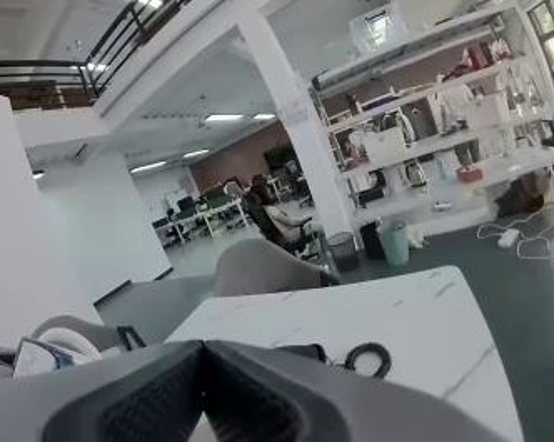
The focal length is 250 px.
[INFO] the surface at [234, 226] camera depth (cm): 606.6
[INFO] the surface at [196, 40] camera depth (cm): 207.4
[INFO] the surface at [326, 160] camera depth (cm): 215.5
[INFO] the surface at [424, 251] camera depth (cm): 197.1
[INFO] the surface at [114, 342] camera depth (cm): 100.2
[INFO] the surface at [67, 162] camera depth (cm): 328.8
